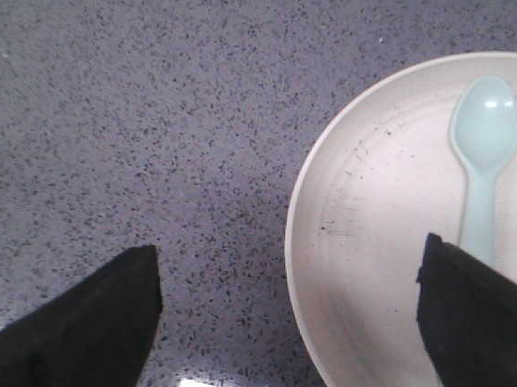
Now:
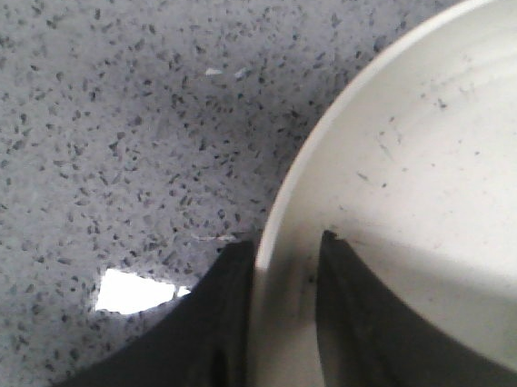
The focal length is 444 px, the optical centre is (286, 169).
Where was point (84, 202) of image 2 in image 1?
[206, 195]
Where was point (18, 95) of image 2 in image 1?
[173, 146]
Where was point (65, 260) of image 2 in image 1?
[198, 225]
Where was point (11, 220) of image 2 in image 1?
[170, 207]
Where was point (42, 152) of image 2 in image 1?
[185, 172]
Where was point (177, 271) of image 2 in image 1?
[256, 227]
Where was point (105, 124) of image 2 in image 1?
[216, 156]
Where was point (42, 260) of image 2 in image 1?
[186, 225]
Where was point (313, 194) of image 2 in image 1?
[326, 178]
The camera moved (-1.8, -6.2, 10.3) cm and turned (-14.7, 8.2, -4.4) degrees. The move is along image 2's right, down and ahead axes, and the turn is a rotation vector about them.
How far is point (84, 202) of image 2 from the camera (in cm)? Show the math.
In image 1: (206, 195)
Lens distortion: small
With the camera's turn undone = (206, 195) rotated by (14.7, -8.2, 4.4) degrees = (138, 69)
Shift in y = 69 - 202 = -133 px
Pixels from centre = 69 - 169 = -100 px
Depth = (focal length · move down - pixels from centre · move ahead) / shift = (444 · (-6.2) - (-100) · 10.3) / (-133) = (-2752.8 - (-1030)) / (-133) = -1722.8 / (-133) = 13.0 cm
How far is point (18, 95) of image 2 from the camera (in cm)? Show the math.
In image 1: (173, 146)
Lens distortion: small
With the camera's turn undone = (173, 146) rotated by (14.7, -8.2, 4.4) degrees = (101, 11)
Shift in y = 11 - 95 = -84 px
Pixels from centre = 11 - 169 = -158 px
Depth = (focal length · move down - pixels from centre · move ahead) / shift = (444 · (-6.2) - (-158) · 10.3) / (-84) = (-2752.8 - (-1627.4)) / (-84) = -1125.4 / (-84) = 13.4 cm
